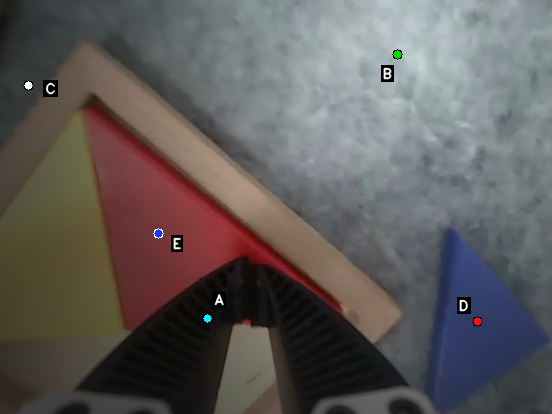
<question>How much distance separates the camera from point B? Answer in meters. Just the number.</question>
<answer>0.115</answer>
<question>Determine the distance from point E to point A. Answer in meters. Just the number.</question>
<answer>0.033</answer>
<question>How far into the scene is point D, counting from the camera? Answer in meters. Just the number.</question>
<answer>0.127</answer>
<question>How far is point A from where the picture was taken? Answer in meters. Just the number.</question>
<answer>0.101</answer>
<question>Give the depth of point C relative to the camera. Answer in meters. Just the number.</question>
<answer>0.120</answer>
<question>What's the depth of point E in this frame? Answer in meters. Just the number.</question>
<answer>0.120</answer>
